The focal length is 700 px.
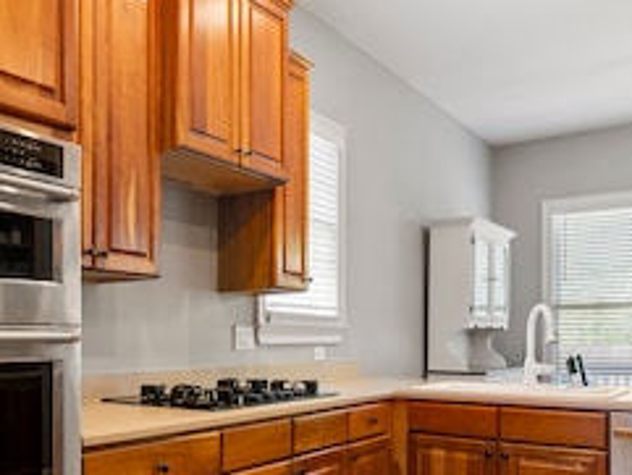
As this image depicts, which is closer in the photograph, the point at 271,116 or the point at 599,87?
the point at 271,116

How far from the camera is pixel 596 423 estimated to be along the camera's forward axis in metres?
3.01

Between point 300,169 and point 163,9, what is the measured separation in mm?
1001

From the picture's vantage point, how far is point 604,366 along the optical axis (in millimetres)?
6665

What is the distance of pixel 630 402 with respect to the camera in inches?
118

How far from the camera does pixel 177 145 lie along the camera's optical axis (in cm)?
251

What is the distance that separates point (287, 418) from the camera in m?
2.51

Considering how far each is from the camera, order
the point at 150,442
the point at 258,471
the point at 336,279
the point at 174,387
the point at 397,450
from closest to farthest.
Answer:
the point at 150,442 → the point at 258,471 → the point at 174,387 → the point at 397,450 → the point at 336,279

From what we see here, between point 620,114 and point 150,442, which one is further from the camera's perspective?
point 620,114

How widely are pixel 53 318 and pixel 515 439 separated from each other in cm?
224

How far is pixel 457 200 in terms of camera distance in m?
6.45

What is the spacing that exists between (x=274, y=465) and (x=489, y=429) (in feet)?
3.92

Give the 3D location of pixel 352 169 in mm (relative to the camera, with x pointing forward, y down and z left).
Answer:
(4694, -396, -191)

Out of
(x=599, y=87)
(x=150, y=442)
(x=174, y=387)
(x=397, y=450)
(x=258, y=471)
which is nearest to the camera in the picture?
(x=150, y=442)

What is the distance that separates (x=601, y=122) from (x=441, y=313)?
2.51 metres

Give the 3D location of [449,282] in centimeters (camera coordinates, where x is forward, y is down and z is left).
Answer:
(548, 37, -94)

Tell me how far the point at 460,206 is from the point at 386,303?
1784mm

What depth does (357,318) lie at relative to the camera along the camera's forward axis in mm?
4576

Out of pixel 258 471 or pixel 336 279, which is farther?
pixel 336 279

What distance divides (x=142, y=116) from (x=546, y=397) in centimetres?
204

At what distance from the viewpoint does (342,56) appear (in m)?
4.74

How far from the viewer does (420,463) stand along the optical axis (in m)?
3.32

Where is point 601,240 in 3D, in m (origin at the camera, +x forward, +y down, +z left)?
(6.86, 0.10, -2.45)
